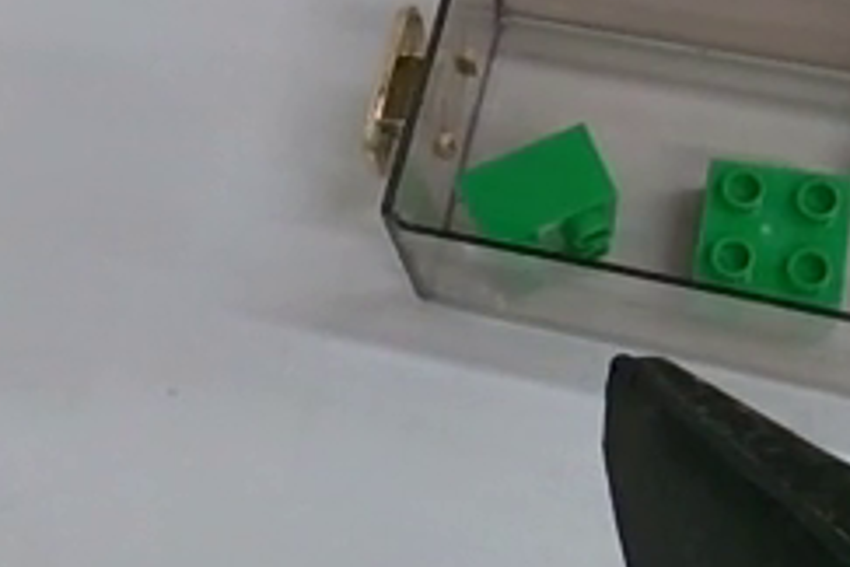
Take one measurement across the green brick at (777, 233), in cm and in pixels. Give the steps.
Real size: about 3.2 cm
Edge pixels: (699, 221), (848, 245)
Size in the image = sqrt((848 - 699)^2 + (245 - 221)^2) = 151 px
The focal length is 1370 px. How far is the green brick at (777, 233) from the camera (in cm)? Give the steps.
Depth = focal length * real size / size in the image = 1370 * 3.2 / 151 = 29.0 cm
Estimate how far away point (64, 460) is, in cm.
33.9
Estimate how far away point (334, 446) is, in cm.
32.6
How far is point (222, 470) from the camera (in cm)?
33.0
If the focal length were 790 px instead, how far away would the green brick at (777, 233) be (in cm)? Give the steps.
Depth = focal length * real size / size in the image = 790 * 3.2 / 151 = 16.7 cm
